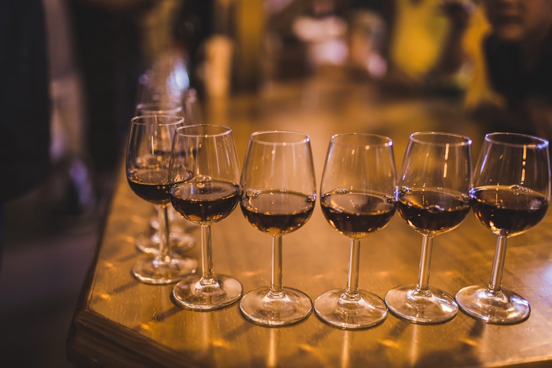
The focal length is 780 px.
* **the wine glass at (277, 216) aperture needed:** 0.05 metres
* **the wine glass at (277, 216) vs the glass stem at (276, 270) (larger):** The wine glass
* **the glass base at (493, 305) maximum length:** 0.07 metres
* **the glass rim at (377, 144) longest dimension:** 0.05 metres
